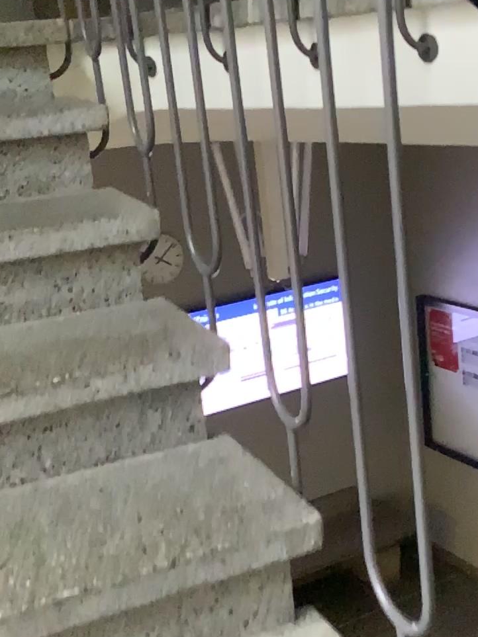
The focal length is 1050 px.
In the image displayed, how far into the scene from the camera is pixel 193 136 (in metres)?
1.83

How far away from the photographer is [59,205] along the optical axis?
1.93 m

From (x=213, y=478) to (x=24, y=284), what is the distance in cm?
52

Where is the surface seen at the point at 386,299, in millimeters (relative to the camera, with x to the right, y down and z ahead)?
(163, -20, 1150)

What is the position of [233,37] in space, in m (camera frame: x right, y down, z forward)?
(-0.01, -0.52, 1.95)

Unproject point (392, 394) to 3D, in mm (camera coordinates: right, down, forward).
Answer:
(169, 84, 1156)

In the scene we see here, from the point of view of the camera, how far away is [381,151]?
1.09 metres

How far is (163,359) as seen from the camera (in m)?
1.57

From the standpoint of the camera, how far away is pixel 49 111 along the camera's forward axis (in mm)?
2059

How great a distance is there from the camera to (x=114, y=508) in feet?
4.67

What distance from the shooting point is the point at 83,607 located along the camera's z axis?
1264mm

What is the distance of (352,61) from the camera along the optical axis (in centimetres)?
163

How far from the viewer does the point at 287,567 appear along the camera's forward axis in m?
1.40
